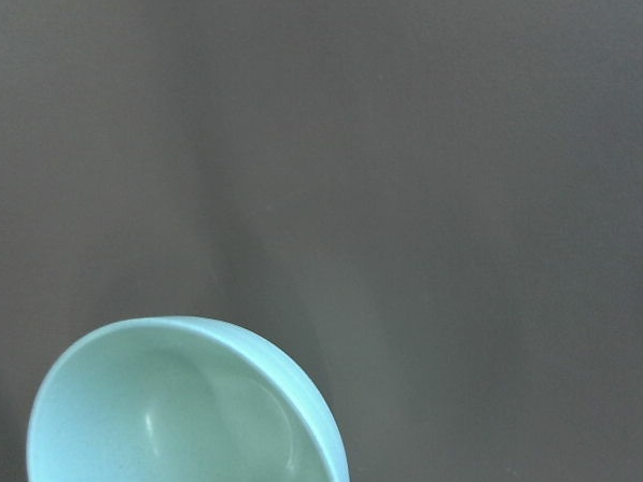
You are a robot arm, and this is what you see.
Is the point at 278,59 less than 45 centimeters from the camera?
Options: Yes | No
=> Yes
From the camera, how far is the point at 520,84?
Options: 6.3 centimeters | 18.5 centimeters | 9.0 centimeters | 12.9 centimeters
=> 18.5 centimeters
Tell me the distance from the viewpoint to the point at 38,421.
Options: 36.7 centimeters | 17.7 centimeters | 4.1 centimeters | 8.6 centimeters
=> 17.7 centimeters
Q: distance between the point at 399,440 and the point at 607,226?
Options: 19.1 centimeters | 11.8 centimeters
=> 11.8 centimeters
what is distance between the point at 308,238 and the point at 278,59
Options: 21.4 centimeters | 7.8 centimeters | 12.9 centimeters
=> 7.8 centimeters
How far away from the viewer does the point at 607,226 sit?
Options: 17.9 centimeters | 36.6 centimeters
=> 17.9 centimeters
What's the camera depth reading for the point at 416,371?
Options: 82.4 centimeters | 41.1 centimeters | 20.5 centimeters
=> 20.5 centimeters
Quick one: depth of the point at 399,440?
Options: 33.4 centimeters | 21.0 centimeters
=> 21.0 centimeters
